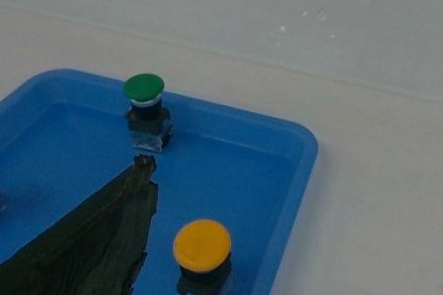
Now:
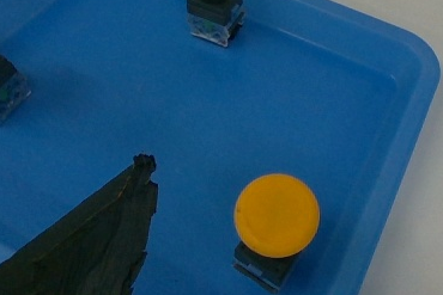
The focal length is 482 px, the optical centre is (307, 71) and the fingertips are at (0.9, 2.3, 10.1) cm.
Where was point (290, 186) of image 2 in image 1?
[209, 225]
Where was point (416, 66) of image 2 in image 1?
[301, 146]
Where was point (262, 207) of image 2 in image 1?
[191, 240]
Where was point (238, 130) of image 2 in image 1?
[174, 211]
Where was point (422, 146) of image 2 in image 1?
[311, 202]
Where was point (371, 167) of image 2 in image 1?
[273, 220]
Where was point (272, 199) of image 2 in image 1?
[198, 234]
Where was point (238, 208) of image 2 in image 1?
[176, 244]
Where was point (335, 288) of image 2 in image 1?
out of view
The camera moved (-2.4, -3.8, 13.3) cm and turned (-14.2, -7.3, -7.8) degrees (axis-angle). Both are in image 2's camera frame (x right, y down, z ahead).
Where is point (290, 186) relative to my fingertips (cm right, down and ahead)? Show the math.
Same point in image 1: (209, 225)
Lens distortion: small
Corrected for the turn = (209, 225) rotated by (14.2, 7.3, 7.8) degrees = (264, 90)
Disparity in y = 90 − 186 = -96 px
Pixels from centre = 90 − 71 = 19 px
Depth = (focal length × move down − pixels from centre × move ahead) / disparity = (482 × (-3.8) − 19 × 13.3) / (-96) = (-1831.6 − 252.7) / (-96) = -2084.3 / (-96) = 21.7 cm
Right of the camera = (x − centre x) × depth / focal length = (290 − 307) × 21.7 / 482 = -0.8 cm
Down from the camera = (y − centre y) × depth / focal length = (186 − 71) × 21.7 / 482 = 5.2 cm
From the fingertips = (right, down, depth) − fingertips = (-0.8, 5.2, 21.7) − (0.9, 2.3, 10.1) = (-1.7, 2.9, 11.6) cm
Is that point where the fingertips would close? no
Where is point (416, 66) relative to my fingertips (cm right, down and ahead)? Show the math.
Same point in image 1: (301, 146)
Lens distortion: small
Corrected for the turn = (301, 146) rotated by (14.2, 7.3, 7.8) degrees = (361, 29)
Disparity in x = 361 − 416 = -55 px
Pixels from centre = 361 − 307 = 54 px
Depth = (focal length × move right − pixels from centre × move ahead) / disparity = (482 × (-2.4) − 54 × 13.3) / (-55) = (-1156.8 − 718.2) / (-55) = -1875 / (-55) = 34.1 cm
Right of the camera = (x − centre x) × depth / focal length = (416 − 307) × 34.1 / 482 = 7.7 cm
Down from the camera = (y − centre y) × depth / focal length = (66 − 71) × 34.1 / 482 = -0.4 cm
From the fingertips = (right, down, depth) − fingertips = (7.7, -0.4, 34.1) − (0.9, 2.3, 10.1) = (6.8, -2.7, 24.0) cm
Is that point where the fingertips would close? no
